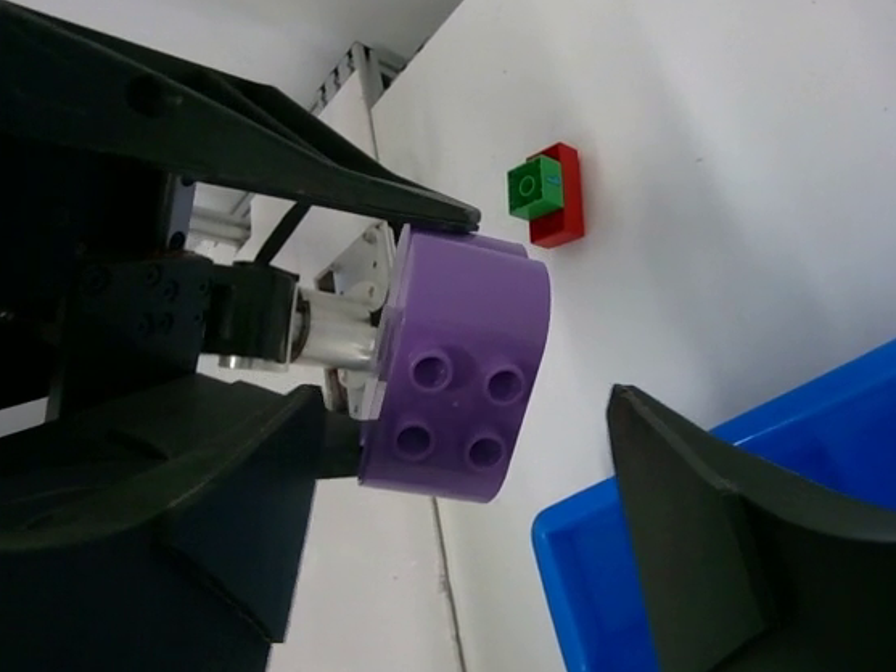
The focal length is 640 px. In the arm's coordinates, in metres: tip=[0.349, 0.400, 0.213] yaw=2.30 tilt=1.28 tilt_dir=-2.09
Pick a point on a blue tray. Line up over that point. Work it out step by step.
Blue tray: at (885, 428)
Spot straight below the gripper: (464, 398)
Error right in the picture ~ 0.032 m
Error up in the picture ~ 0.002 m
Picture right, in the arm's axes = (cos(yaw), sin(yaw)) = (cos(2.30), sin(2.30)) = (-0.666, 0.746)
Picture up, in the arm's axes = (-sin(yaw), cos(yaw)) = (-0.746, -0.666)
Move = error right * picture right + error up * picture up = 0.032 * (-0.666, 0.746) + 0.002 * (-0.746, -0.666) = (-0.023, 0.023) m
Target = tip + move = (0.349, 0.400) + (-0.023, 0.023) = (0.326, 0.423) m
Length of the move = sqrt((-0.023)**2 + 0.023**2) = 0.033 m
Already lined up (within 0.02 m)? 0.033 >= 0.02, so no
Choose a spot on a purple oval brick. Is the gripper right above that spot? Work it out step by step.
Purple oval brick: at (467, 315)
Spot straight below the gripper: (464, 398)
Error right in the picture ~ 0.013 m
Error up in the picture ~ 0.015 m
Picture right, in the arm's axes = (cos(yaw), sin(yaw)) = (cos(2.30), sin(2.30)) = (-0.666, 0.746)
Picture up, in the arm's axes = (-sin(yaw), cos(yaw)) = (-0.746, -0.666)
Move = error right * picture right + error up * picture up = 0.013 * (-0.666, 0.746) + 0.015 * (-0.746, -0.666) = (-0.020, 0.000) m
Target = tip + move = (0.349, 0.400) + (-0.020, 0.000) = (0.329, 0.400) m
Length of the move = sqrt((-0.020)**2 + 0.000**2) = 0.02000 m
Lined up (within 0.02 m)? 0.02000 >= 0.02, so no
